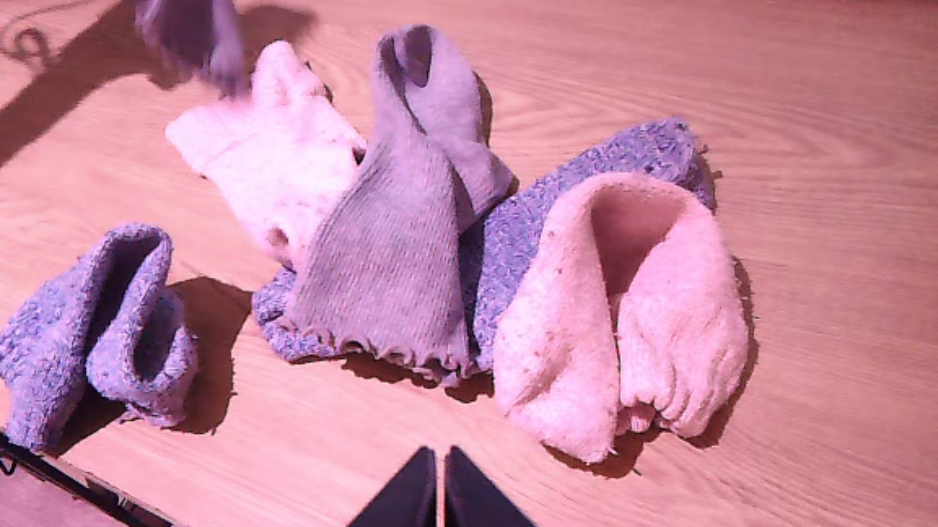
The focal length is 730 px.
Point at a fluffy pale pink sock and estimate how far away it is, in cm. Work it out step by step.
Position in the image: (280, 155)
Opposite edges: (229, 201), (335, 109)
Size in pixels = √((335 - 229)² + (201 - 109)²) = 140 px
Real size ≈ 8.7 cm
Depth = focal length × real size / size in pixels = 730 × 8.7 / 140 = 45.4 cm
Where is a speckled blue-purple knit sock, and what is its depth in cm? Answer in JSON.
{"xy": [499, 246], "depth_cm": 36.0}
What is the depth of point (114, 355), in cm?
31.4
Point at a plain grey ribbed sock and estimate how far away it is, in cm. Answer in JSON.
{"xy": [378, 285], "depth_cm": 31.2}
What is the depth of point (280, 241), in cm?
34.0
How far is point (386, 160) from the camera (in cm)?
35.3
